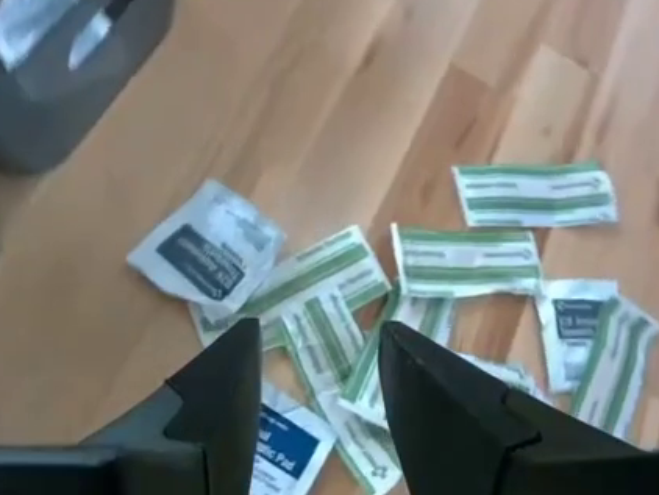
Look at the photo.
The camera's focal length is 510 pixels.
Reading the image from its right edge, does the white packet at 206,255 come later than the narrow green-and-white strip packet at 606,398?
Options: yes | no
yes
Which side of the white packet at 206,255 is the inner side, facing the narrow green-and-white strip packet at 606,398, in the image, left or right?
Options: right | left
right
